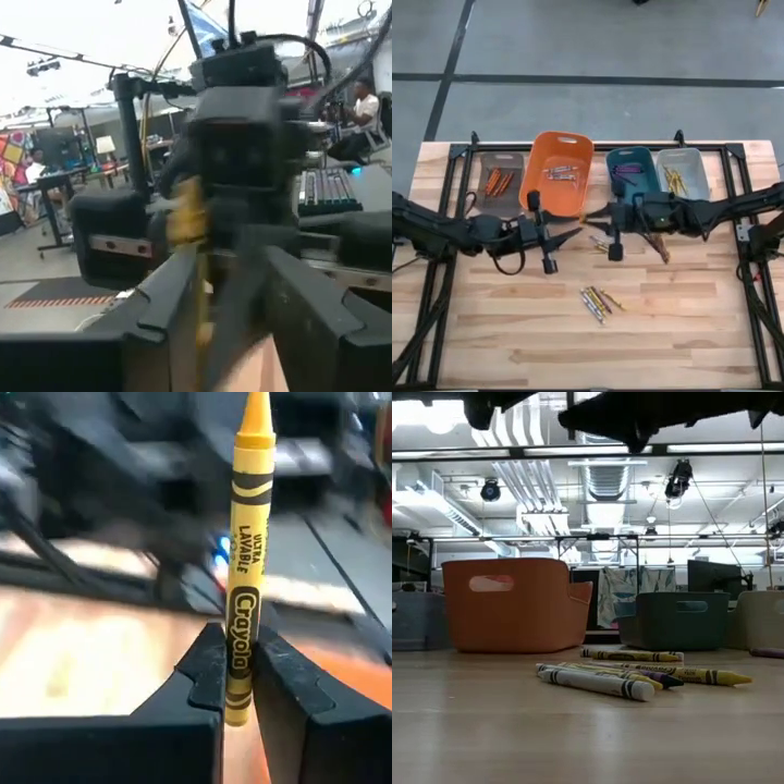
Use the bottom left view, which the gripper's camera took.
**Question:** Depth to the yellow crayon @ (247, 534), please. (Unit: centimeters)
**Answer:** The depth is 8.2 cm.

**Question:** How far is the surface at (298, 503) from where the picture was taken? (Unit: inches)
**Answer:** Estimated at 6.9 in.

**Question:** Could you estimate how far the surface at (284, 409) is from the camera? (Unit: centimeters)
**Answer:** It's 16.0 cm away.

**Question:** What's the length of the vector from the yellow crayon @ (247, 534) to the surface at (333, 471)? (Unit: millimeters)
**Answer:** About 112 mm.

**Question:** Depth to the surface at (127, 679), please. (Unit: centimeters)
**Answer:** It's 43.5 cm away.

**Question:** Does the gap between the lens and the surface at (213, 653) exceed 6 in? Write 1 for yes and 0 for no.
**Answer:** 0

